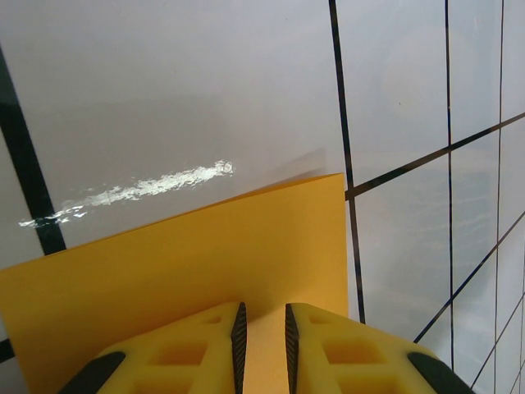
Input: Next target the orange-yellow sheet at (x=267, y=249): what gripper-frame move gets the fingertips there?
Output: 0.000 m right, 0.015 m up and 0.013 m forward to reach the orange-yellow sheet.
